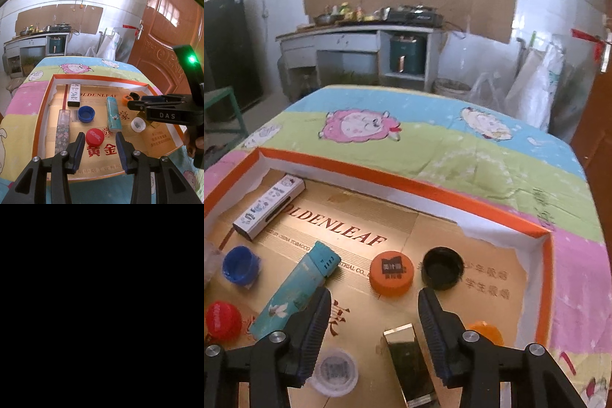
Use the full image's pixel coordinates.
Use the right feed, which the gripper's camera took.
Input: Quick check: width of the orange cap located at [391, 274], in centimeters?
Output: Roughly 2.9 centimeters
Input: How far away does the gold lighter located at [412, 368] sit from the point where this was shot, in centimeters?
Output: Roughly 10.7 centimeters
Input: In this picture, how far from the camera is the teal lighter located at [295, 291], in centimeters?
Output: Roughly 14.0 centimeters
